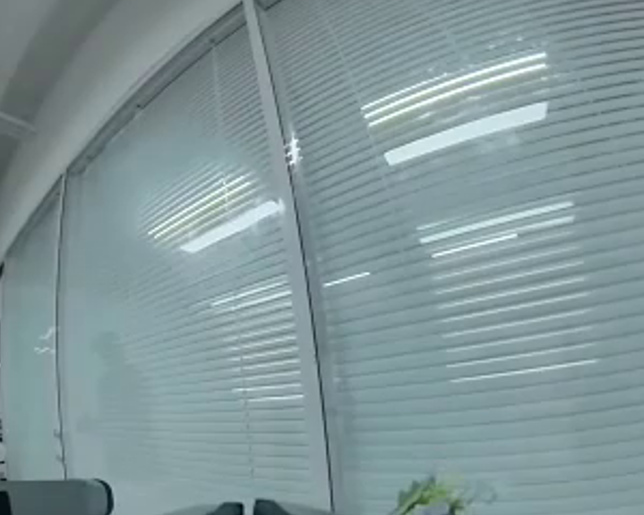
How far back from the lens is the point at 24,462? Say it as you would aloud.
one hundred one centimetres
I need to know: is the point at 54,387 over 63 centimetres from the camera?
yes
Guess how far the point at 28,419 is from the lens. Say it as you would aloud.
one hundred five centimetres
What's the extra depth of the point at 132,265 beyond the point at 477,288? Say it as you would aloud.
thirty-nine centimetres
How far from the camera would you say the point at 271,282 is? Say it as you would aloud.
sixty-four centimetres
